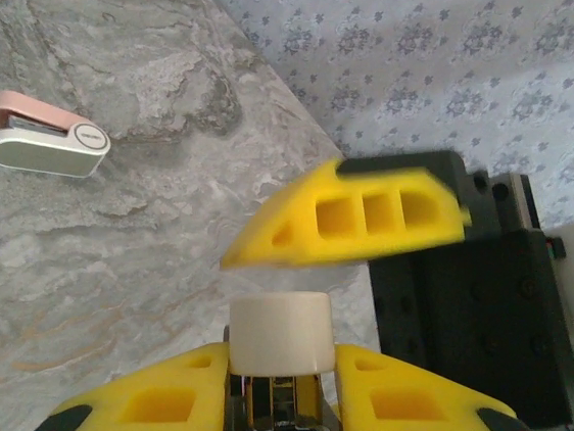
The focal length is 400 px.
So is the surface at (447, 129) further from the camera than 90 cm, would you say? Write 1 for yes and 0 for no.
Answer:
0
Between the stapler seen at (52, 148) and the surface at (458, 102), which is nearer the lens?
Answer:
the stapler seen at (52, 148)
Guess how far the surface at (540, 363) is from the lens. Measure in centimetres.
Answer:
11.0 cm
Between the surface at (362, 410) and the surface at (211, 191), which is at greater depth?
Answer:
the surface at (211, 191)
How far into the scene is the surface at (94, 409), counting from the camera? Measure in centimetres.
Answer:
6.2 cm
